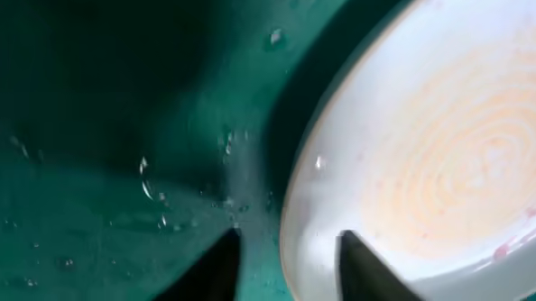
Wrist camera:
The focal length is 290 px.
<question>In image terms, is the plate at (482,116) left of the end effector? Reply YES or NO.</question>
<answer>NO.</answer>
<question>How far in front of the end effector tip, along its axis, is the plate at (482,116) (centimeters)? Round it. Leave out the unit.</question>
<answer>3</answer>
